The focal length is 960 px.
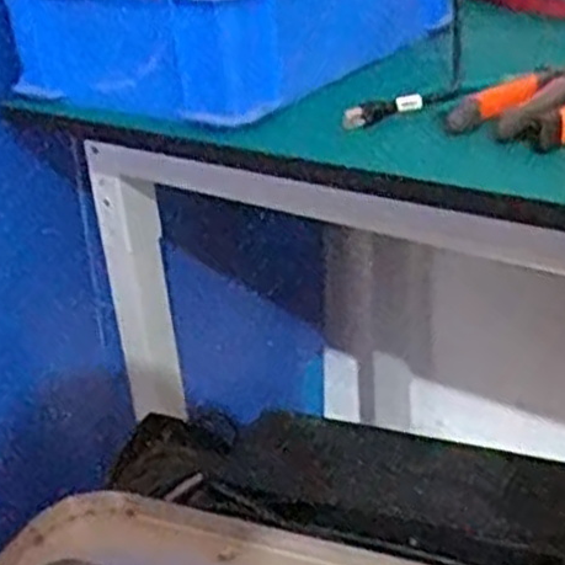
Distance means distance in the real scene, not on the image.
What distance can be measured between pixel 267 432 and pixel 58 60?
0.360 metres

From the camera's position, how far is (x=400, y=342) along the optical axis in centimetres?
141.2

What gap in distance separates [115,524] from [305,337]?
87.7 cm

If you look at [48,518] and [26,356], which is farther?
[26,356]

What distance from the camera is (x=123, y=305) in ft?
2.986

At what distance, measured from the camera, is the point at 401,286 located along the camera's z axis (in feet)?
4.524

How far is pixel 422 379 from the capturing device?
1423 millimetres

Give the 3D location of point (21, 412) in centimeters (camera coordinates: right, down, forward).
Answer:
(-24.9, 12.5, 90.6)

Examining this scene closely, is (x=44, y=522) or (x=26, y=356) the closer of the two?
(x=44, y=522)

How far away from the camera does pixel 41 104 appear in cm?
77.6

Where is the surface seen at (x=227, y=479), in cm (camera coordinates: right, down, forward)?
(-3.4, 12.2, 58.8)

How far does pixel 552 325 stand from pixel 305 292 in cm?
35.8

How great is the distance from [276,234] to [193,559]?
0.828 m

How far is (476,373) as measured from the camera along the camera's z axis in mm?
1417

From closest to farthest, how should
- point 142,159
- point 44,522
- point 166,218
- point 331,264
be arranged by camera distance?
point 44,522, point 142,159, point 166,218, point 331,264

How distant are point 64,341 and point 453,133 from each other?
0.449 metres

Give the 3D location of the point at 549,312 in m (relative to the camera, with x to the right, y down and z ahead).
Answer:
(0.382, 0.043, 1.379)

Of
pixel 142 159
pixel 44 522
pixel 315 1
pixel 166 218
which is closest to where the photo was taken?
pixel 44 522

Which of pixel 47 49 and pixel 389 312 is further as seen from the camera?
pixel 389 312

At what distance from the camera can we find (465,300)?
54.54 inches

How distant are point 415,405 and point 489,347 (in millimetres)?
138

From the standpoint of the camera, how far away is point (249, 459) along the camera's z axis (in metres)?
0.586

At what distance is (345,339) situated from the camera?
1.410 meters
